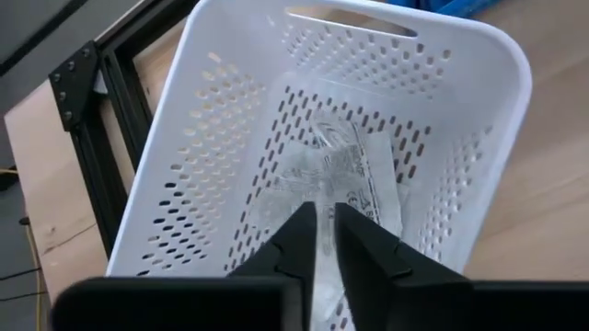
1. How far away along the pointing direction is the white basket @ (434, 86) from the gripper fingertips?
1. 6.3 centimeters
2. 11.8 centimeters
1
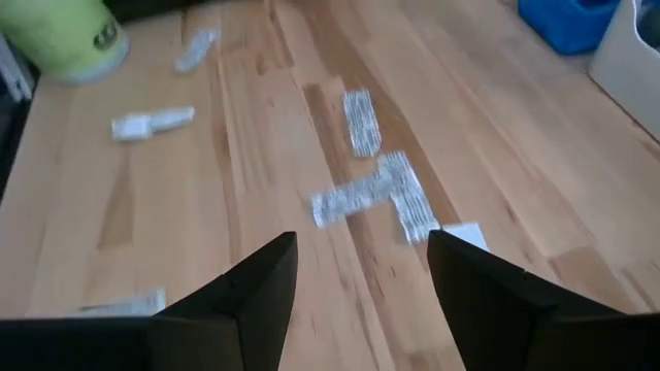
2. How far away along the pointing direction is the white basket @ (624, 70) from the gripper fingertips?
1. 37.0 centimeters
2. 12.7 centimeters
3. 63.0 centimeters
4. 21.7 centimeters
4
